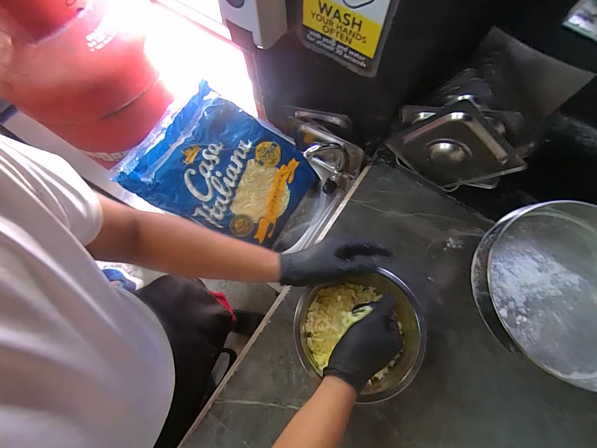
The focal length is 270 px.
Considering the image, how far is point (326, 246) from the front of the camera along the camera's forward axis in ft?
1.316

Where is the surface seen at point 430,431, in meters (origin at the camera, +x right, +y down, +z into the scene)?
(0.229, 0.361, 0.471)

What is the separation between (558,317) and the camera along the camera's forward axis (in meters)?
0.398

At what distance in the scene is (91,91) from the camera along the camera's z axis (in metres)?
0.543

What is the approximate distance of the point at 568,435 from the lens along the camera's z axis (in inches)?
17.85

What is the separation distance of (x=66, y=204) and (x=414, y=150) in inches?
20.97

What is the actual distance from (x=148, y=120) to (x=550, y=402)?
0.968 metres

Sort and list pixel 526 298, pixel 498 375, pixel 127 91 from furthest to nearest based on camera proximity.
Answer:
pixel 127 91 → pixel 498 375 → pixel 526 298

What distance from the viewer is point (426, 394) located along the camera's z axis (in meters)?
0.490

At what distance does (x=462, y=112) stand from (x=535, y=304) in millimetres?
307

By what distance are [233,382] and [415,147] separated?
549mm

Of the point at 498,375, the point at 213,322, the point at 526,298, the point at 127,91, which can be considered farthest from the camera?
the point at 213,322

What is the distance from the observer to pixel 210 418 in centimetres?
47.3

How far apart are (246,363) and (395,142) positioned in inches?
19.81

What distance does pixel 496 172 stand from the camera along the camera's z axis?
46.8 centimetres

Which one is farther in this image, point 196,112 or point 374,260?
point 196,112

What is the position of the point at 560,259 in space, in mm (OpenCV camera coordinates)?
(405, 55, 419)

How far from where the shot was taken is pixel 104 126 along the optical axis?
0.597 metres

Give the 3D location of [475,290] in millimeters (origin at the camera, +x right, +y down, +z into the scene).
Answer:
(265, 99, 406)

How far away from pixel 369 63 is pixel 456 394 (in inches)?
22.95

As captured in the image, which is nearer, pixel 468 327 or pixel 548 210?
pixel 548 210

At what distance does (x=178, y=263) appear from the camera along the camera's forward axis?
412 millimetres

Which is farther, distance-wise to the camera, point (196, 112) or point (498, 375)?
point (196, 112)
